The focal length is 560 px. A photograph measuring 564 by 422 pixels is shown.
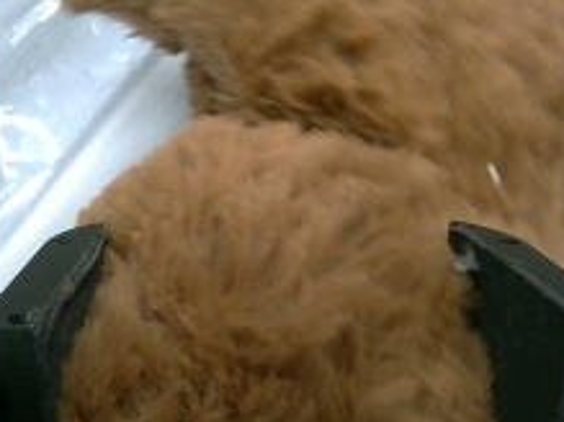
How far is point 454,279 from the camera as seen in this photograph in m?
0.098

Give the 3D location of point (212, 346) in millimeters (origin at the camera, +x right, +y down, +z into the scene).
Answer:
(-11, 21, 84)

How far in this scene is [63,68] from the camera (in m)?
0.309

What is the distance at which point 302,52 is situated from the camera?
0.159 meters

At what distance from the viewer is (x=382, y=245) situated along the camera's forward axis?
99 millimetres

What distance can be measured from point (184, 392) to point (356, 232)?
0.041m

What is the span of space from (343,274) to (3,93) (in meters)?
0.276

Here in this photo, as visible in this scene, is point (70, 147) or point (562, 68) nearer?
point (562, 68)

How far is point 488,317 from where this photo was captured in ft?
0.303

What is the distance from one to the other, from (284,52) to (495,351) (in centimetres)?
10.1

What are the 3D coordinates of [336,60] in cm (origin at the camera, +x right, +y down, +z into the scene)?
(1.5, -4.2, 15.9)

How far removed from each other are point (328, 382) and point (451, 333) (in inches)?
0.89

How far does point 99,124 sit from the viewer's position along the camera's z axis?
0.284m

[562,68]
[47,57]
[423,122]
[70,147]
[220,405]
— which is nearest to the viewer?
[220,405]

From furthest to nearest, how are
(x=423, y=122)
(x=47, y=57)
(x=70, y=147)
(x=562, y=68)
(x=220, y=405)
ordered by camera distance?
(x=47, y=57)
(x=70, y=147)
(x=562, y=68)
(x=423, y=122)
(x=220, y=405)

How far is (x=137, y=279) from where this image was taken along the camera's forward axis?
0.090 meters

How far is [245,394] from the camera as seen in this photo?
0.082 metres

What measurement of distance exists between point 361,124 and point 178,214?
6.9 cm

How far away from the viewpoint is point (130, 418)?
7.8cm

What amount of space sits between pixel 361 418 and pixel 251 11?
0.120 meters

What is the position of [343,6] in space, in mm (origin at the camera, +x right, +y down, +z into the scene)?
(17, -58, 161)

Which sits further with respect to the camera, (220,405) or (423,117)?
(423,117)

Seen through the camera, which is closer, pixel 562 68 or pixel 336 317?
pixel 336 317
